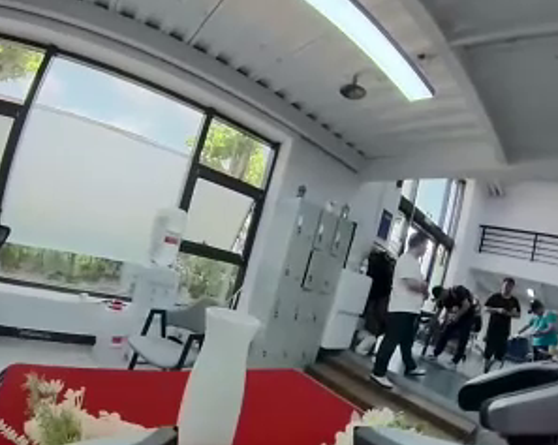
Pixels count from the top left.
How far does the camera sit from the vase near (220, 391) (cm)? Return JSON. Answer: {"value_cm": 34}
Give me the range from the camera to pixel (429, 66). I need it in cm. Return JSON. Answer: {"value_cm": 210}
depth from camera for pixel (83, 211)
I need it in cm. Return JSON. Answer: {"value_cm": 245}
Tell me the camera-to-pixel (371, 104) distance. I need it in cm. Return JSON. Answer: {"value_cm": 286}
